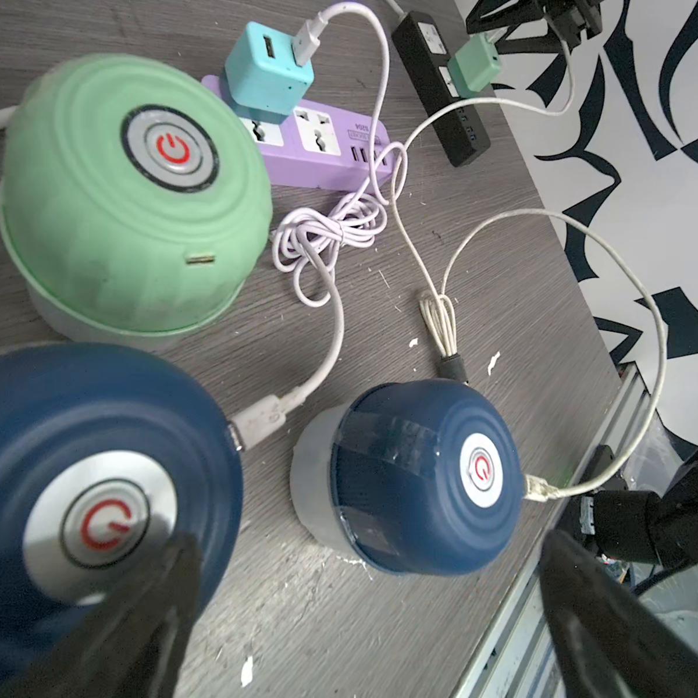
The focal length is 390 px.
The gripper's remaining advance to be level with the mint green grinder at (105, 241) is 5 cm.
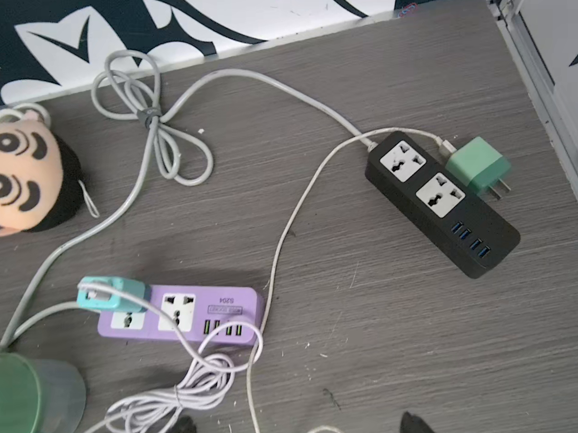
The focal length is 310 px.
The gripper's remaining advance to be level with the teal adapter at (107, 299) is 15 cm.
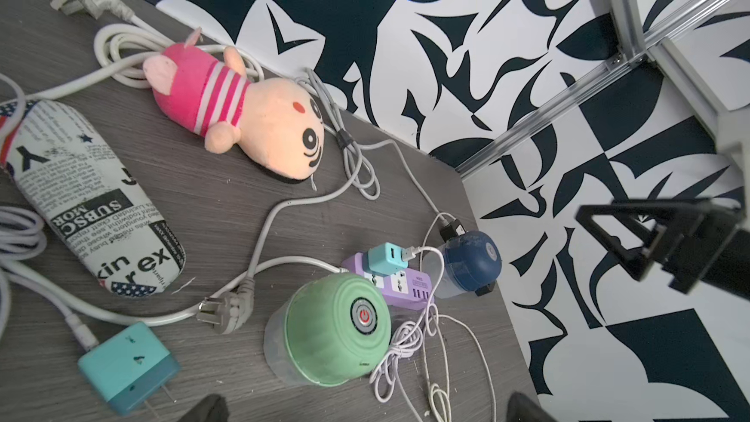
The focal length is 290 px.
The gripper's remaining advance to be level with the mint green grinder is 10 cm.
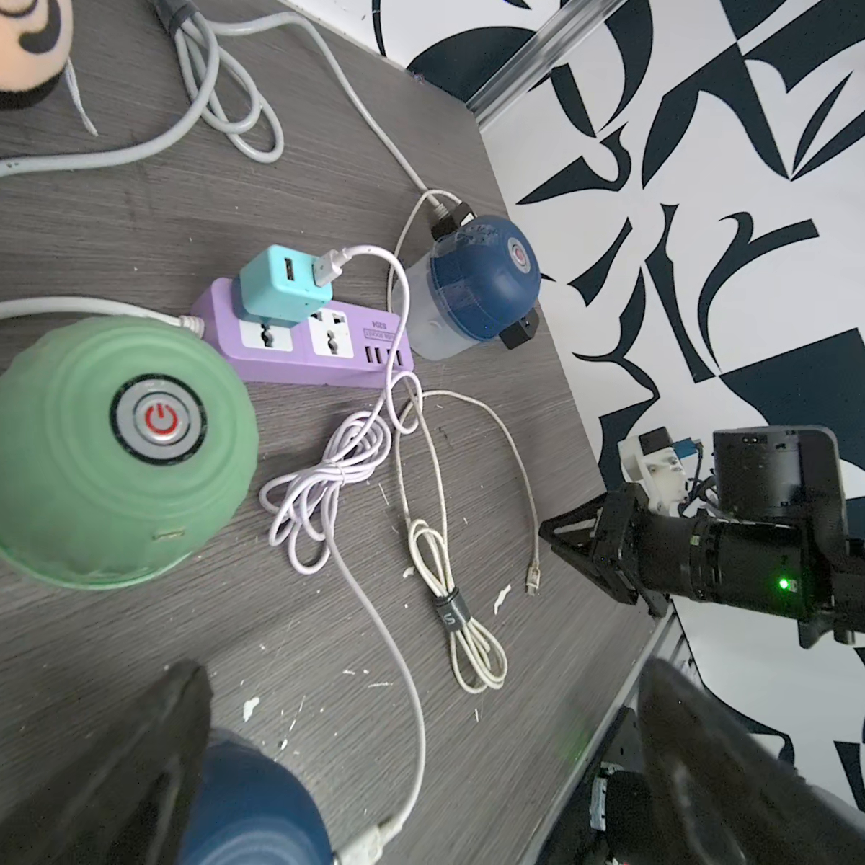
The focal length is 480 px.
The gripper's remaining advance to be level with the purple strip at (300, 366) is 23 cm.
